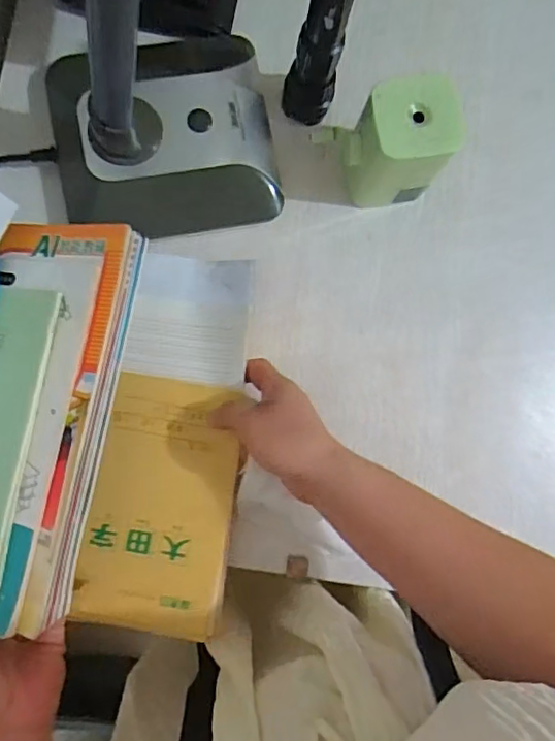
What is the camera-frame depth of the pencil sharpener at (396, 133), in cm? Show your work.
Opposite edges: (344, 176), (460, 101)
True size across the view: about 11.1 cm
Apparent size = sqrt((460 - 344)^2 + (176 - 101)^2) = 138 px
Focal length: about 590 px
Depth = focal length * true size / apparent size = 590 * 11.1 / 138 = 47.5 cm
